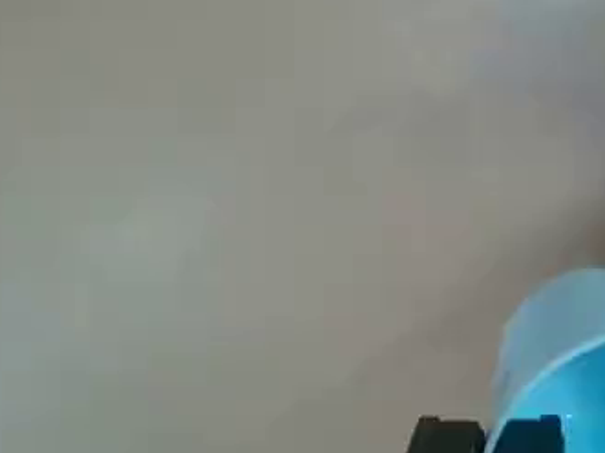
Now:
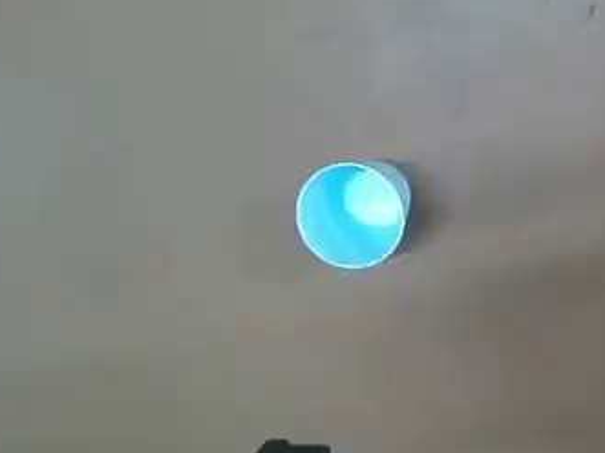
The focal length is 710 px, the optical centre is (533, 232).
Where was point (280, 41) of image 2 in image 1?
[304, 151]
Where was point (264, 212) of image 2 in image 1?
[370, 416]
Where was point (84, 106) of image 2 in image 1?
[87, 321]
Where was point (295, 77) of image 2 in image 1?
[345, 203]
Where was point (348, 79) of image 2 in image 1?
[429, 183]
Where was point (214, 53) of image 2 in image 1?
[218, 200]
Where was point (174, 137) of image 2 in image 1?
[212, 336]
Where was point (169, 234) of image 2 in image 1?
out of view
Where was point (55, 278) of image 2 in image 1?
out of view
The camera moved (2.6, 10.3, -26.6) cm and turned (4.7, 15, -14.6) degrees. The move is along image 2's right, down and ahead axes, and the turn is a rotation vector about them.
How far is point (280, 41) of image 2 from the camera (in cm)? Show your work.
Same point in image 1: (304, 151)
Lens distortion: small
With the camera's turn undone = (304, 151) rotated by (-4.7, -15, 14.6) degrees = (105, 116)
Parallax in x = 105 − 280 = -175 px
Pixels from centre = 105 − 533 = -428 px
Depth = (focal length × move right − pixels from centre × move ahead) ÷ parallax = (710 × 2.6 − (-428) × (-26.6)) ÷ (-175) = (1846 − 11384.8) ÷ (-175) = -9538.8 ÷ (-175) = 54.5 cm
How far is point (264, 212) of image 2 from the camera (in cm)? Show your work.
Same point in image 1: (370, 416)
Lens distortion: small
With the camera's turn undone = (370, 416) rotated by (-4.7, -15, 14.6) degrees = (94, 424)
Parallax in y = 424 − 212 = 212 px
Pixels from centre = 424 − 232 = 192 px
Depth = (focal length × move down − pixels from centre × move ahead) ÷ parallax = (710 × 10.3 − 192 × (-26.6)) ÷ 212 = (7313 − (-5107.2)) ÷ 212 = 12420.2 ÷ 212 = 58.6 cm
